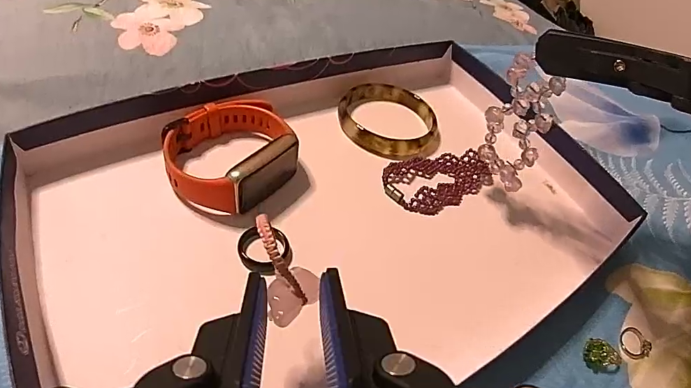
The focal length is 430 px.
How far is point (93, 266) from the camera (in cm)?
17.1
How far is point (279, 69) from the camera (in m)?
0.240
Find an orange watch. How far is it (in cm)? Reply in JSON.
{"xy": [233, 194], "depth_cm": 18.6}
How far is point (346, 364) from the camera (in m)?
0.080
